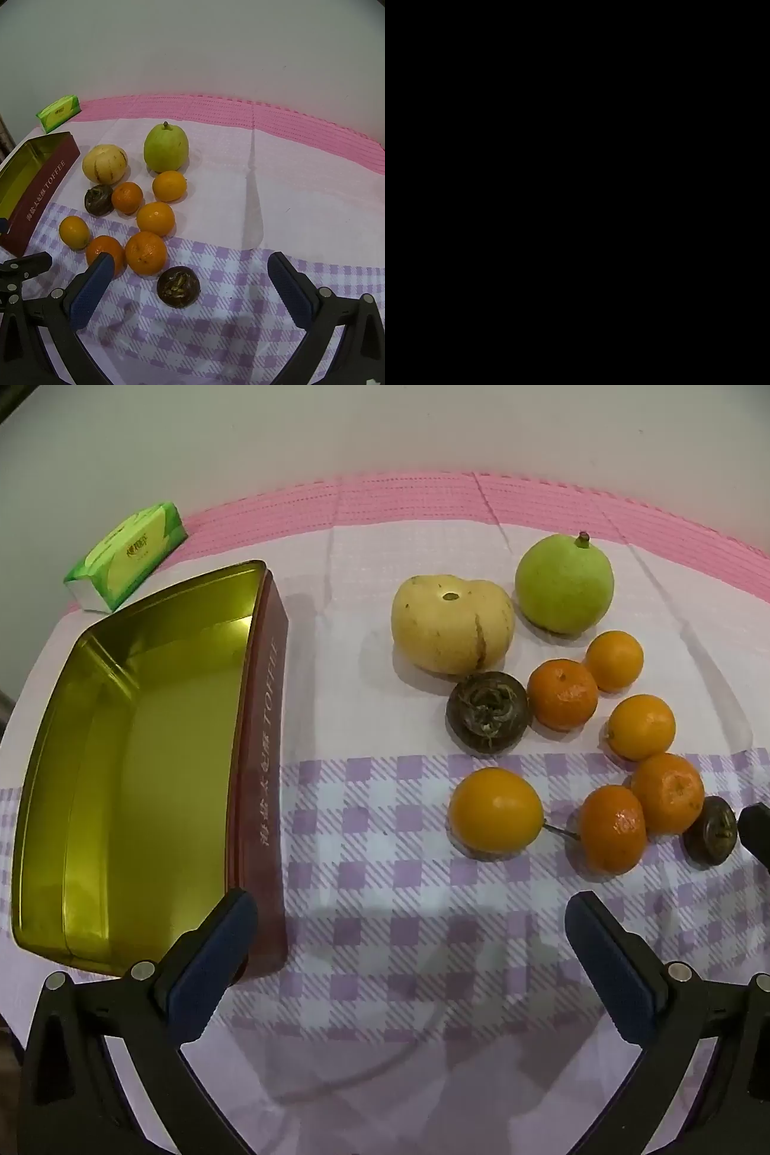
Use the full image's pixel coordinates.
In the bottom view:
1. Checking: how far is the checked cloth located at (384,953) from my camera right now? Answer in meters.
Estimated at 0.146 meters.
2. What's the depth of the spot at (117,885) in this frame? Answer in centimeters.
About 16.8 centimeters from the camera.
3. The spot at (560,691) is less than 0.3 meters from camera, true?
Yes
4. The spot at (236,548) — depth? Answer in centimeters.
29.6 centimeters from the camera.
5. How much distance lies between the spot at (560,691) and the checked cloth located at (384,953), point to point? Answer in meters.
Best guess: 0.148 meters.
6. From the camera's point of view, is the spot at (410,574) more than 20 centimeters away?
Yes
